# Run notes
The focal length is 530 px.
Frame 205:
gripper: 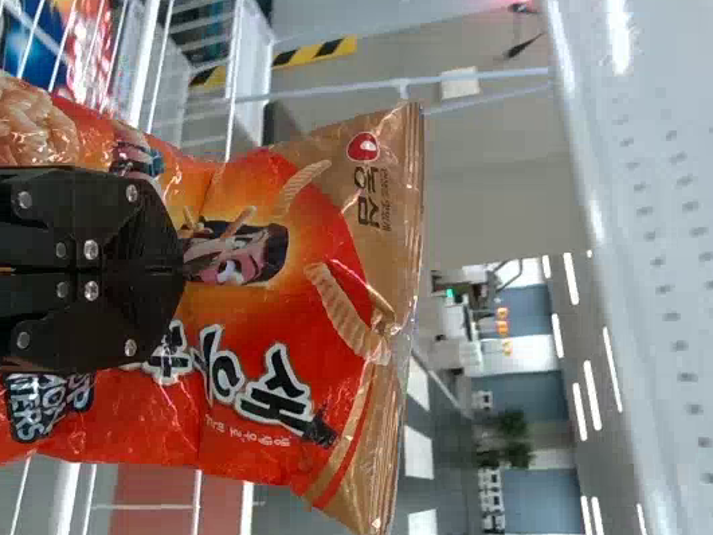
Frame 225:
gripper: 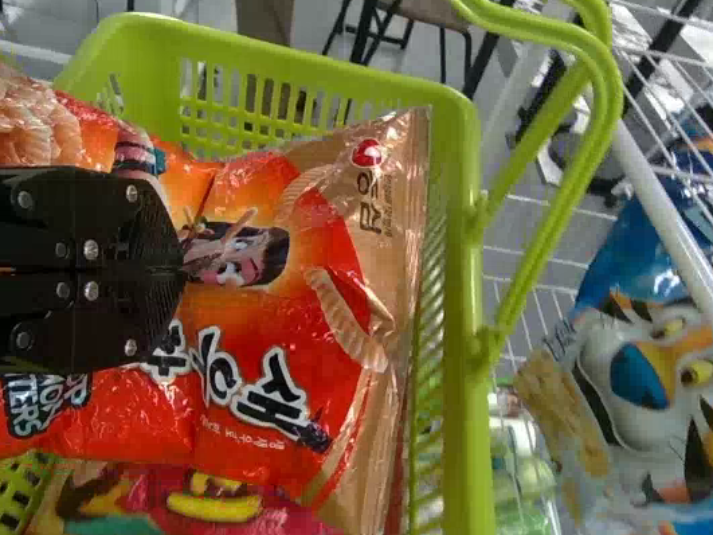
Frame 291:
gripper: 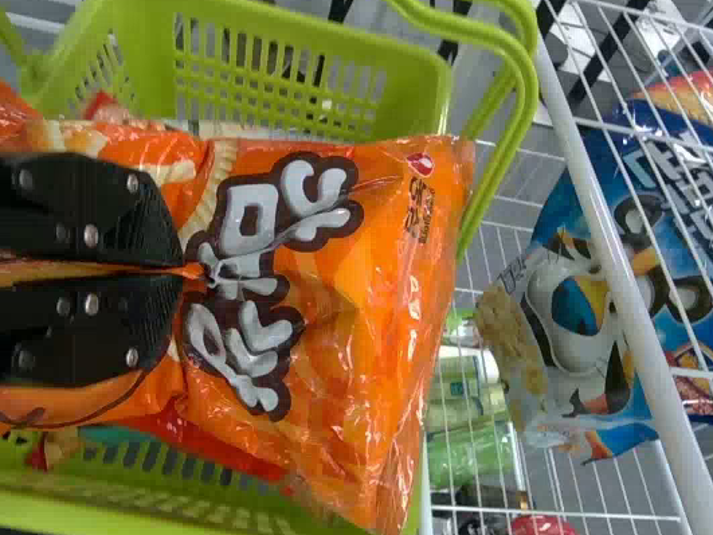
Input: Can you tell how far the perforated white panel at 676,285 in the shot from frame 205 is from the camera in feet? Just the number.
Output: 0.9
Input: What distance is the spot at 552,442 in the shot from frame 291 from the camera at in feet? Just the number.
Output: 1.6
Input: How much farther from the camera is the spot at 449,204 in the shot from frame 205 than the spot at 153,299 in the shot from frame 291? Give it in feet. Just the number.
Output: 5.7
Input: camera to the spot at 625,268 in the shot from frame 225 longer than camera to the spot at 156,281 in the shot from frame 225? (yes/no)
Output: yes
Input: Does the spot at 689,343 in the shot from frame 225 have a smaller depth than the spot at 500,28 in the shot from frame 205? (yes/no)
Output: yes
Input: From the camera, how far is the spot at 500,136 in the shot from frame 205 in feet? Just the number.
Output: 5.6
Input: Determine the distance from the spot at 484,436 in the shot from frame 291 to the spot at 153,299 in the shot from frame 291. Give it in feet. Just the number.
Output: 2.3
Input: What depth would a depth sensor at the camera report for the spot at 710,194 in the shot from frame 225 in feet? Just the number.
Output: 1.3
